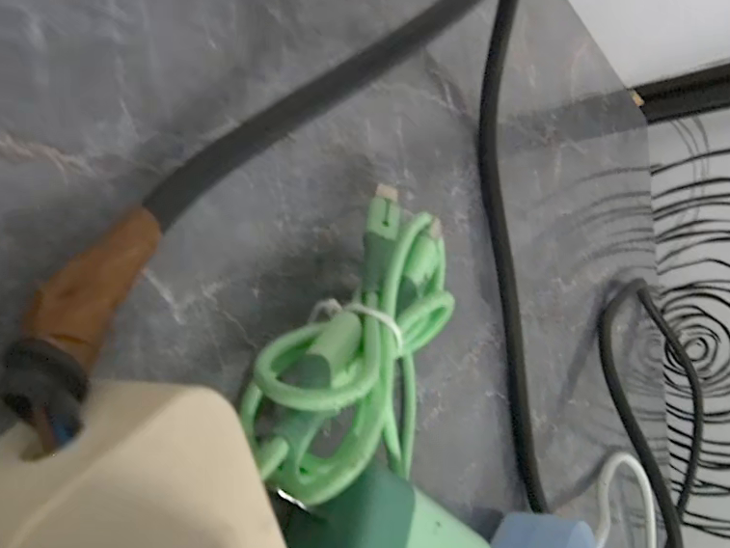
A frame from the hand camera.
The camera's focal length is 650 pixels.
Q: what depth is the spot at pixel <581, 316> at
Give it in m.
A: 0.391
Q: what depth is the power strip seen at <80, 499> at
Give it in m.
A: 0.076
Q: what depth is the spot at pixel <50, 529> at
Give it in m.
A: 0.072
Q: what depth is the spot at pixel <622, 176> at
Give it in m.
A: 0.515
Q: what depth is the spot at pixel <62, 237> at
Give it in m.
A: 0.107
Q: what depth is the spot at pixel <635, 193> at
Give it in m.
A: 0.553
